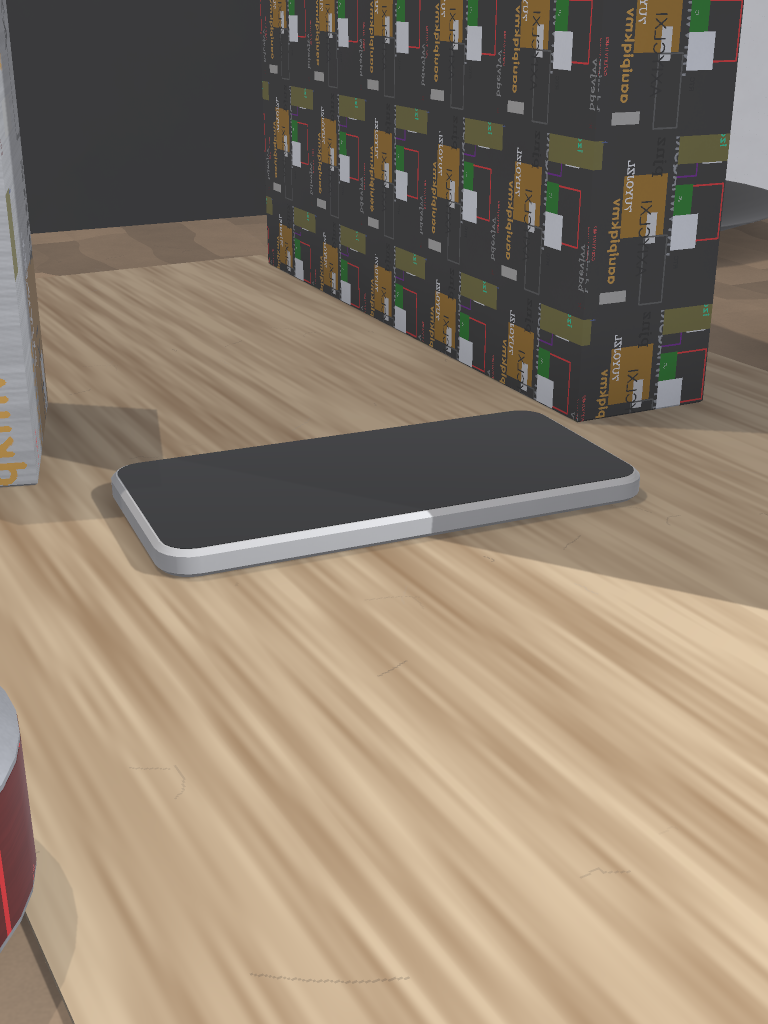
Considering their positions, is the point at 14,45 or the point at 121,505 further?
the point at 14,45

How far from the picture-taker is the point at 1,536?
362 millimetres

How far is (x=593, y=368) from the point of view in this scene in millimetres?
451

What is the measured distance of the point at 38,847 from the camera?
0.762ft

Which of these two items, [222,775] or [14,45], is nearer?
[222,775]

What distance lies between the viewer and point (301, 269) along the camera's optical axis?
0.67m

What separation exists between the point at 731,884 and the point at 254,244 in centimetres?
61.4

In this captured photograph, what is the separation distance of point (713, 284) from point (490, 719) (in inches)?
9.76

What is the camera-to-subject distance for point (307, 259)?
660mm

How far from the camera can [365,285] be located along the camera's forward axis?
1.969 ft

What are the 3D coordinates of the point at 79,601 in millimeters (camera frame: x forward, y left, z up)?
(324, 78, -23)

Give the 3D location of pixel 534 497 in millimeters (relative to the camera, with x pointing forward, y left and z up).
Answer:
(372, -44, 4)

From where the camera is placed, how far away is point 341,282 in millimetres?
625

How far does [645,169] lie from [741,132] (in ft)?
10.79

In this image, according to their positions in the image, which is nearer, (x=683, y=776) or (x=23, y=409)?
(x=683, y=776)

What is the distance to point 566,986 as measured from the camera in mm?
200

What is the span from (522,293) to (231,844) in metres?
0.29
